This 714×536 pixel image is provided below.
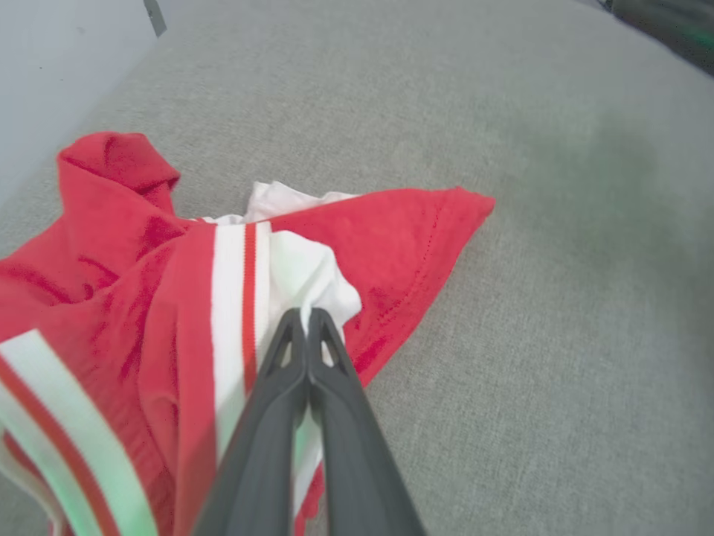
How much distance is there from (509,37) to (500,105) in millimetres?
89

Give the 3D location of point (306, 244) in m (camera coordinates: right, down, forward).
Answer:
(-0.015, -0.007, 0.109)

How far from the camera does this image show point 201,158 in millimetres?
219

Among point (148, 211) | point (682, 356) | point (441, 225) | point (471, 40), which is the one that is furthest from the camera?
point (471, 40)

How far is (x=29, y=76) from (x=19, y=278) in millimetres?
344

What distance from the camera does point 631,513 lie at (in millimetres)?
178

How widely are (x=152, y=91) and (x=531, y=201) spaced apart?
0.274 m

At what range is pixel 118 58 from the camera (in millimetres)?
397

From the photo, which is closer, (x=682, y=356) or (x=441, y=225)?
(x=441, y=225)

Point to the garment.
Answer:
(149,298)

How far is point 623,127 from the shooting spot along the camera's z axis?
0.278 meters

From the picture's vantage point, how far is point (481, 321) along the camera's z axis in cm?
19.8

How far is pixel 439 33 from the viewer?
30.7cm

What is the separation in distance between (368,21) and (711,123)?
11.11 inches

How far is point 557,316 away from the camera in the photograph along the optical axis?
0.209 meters

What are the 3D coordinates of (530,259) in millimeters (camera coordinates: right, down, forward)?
(98, -5, 220)

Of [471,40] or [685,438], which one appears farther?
[471,40]

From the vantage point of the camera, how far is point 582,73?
0.299 m
